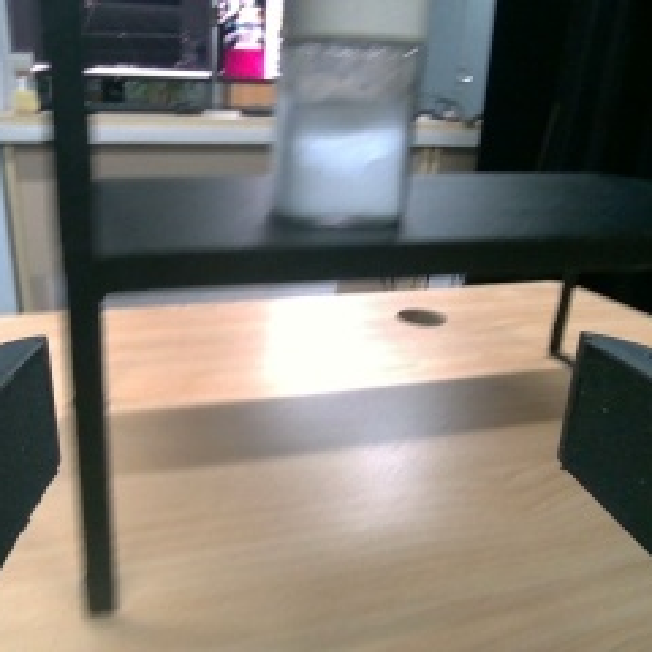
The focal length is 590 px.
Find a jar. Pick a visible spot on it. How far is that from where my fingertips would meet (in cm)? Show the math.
Where the fingertips would meet: at (295, 365), depth ≈ 11.4 cm
Jar: at (354, 39), depth ≈ 23.2 cm
Ahead = object depth − fingertip depth = 23.2 − 11.4 = 11.8 cm
Right of the fingertips ≈ 3.4 cm
Down from the fingertips ≈ -12.1 cm
Total distance = √(ahead² + right² + down²) = √(11.8² + 3.4² + (-12.1)²) = 17.2 cm
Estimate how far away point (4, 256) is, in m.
1.554
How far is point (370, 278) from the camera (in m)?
0.231
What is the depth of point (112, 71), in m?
1.821
